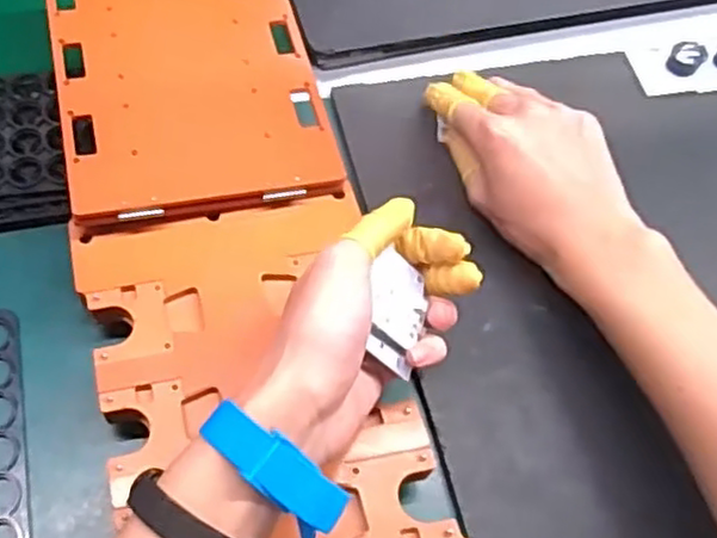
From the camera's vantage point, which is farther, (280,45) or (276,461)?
(280,45)

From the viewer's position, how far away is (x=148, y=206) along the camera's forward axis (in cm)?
41.6

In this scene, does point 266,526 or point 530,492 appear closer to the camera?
point 266,526

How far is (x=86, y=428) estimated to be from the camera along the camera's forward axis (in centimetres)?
40.4

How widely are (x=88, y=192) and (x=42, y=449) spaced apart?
0.144m

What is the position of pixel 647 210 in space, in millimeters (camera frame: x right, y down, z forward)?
(174, -37, 525)

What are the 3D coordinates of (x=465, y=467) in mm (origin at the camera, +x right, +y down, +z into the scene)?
(52, 103, 423)

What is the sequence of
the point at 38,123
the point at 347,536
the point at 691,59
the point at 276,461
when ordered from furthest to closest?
the point at 691,59
the point at 38,123
the point at 347,536
the point at 276,461

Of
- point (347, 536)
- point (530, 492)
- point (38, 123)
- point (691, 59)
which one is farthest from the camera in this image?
point (691, 59)

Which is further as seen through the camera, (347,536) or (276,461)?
(347,536)

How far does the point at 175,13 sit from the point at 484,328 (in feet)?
0.910

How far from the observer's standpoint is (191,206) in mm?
427

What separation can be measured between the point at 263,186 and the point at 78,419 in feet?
0.552

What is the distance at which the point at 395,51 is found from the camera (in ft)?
1.840

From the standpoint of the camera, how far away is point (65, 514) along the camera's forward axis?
0.380 m

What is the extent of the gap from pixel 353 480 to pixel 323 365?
0.283 ft

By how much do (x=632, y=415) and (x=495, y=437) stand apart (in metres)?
0.076

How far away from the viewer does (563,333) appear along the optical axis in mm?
472

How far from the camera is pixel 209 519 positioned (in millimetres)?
302

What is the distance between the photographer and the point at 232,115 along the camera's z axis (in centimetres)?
45.8

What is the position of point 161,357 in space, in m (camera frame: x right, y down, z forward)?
(-0.106, 0.047, 0.397)

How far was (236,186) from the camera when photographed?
435 millimetres

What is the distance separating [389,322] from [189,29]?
9.59 inches
